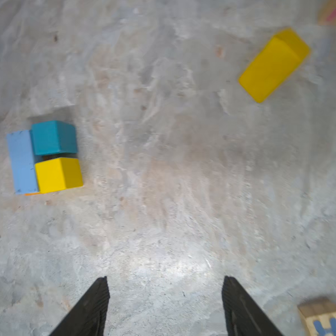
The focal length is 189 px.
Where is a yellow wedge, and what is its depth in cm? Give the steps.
Location: (273, 64)
Edge pixels: (260, 51), (286, 78)
Size in the image = √((286 − 260)² + (78 − 51)²) = 37 px
Real size ≈ 2.9 cm
Distance = focal length × real size / size in the image = 189 × 2.9 / 37 = 14.8 cm
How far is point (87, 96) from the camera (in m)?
0.209
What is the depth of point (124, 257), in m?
0.216
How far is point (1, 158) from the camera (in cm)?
23.7
